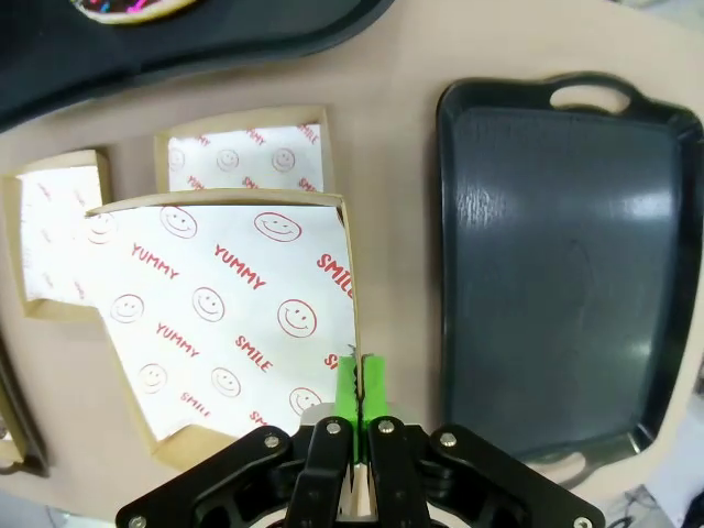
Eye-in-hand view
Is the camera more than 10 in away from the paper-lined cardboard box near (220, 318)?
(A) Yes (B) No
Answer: B
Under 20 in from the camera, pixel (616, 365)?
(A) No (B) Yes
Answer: B
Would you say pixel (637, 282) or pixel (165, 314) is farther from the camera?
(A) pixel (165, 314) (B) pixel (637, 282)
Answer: B
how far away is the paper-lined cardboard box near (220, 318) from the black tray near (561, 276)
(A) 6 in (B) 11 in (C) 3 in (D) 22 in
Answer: B
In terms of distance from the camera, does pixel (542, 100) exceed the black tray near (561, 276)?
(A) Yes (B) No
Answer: B
